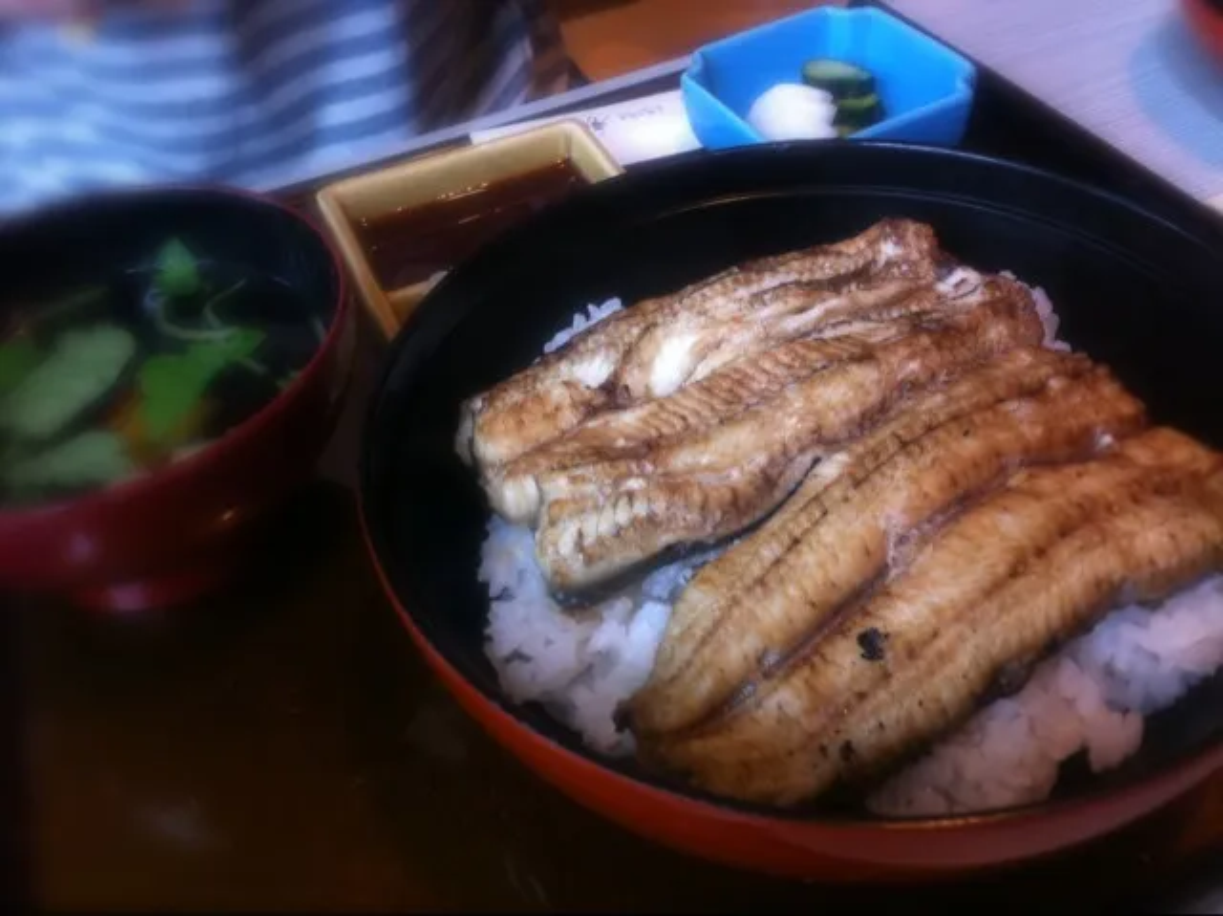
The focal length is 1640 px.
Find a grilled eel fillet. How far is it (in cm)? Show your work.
Position in the image: (732, 387)
Edges: (488, 494), (1008, 280)
Apparent size = √((1008 − 488)² + (494 − 280)²) = 562 px
True size ≈ 12.5 cm
Distance from the camera = focal length × true size ÷ apparent size = 1640 × 12.5 ÷ 562 = 36.5 cm
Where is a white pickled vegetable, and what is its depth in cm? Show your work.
Position in the image: (793, 113)
Edges: (748, 113), (836, 113)
Apparent size = 836 − 748 = 88 px
True size ≈ 2.5 cm
Distance from the camera = focal length × true size ÷ apparent size = 1640 × 2.5 ÷ 88 = 46.6 cm
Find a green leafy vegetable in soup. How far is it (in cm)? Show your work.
Position in the image: (188, 377)
Edges: (142, 415), (253, 329)
Apparent size = √((253 − 142)² + (415 − 329)²) = 140 px
True size ≈ 3.0 cm
Distance from the camera = focal length × true size ÷ apparent size = 1640 × 3.0 ÷ 140 = 35.1 cm
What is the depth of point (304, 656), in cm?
35.9
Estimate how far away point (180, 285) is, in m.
0.373
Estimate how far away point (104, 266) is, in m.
0.380
